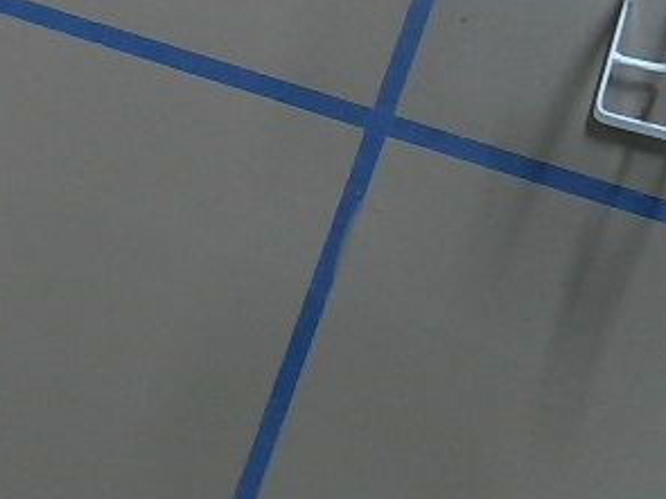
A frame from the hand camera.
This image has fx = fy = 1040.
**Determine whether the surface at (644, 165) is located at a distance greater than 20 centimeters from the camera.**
yes

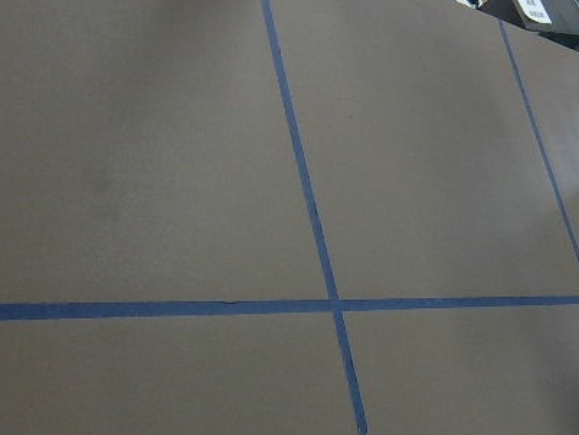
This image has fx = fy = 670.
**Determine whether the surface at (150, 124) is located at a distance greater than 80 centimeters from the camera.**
no

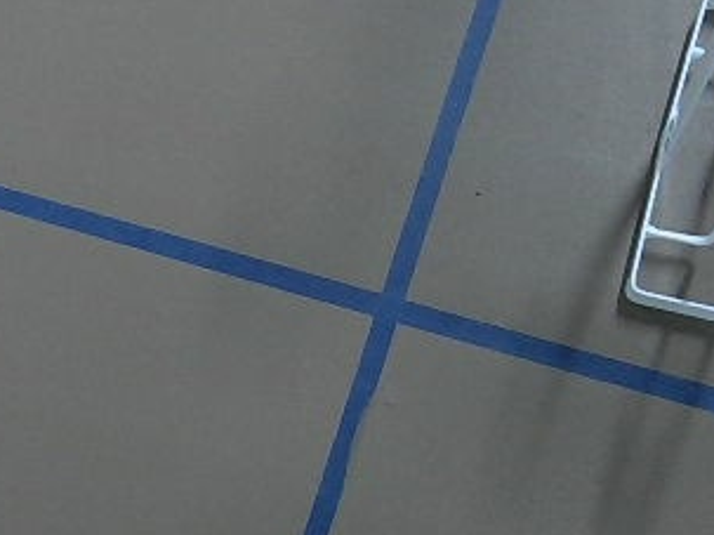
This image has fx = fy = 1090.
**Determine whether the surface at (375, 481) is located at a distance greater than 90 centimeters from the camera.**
no

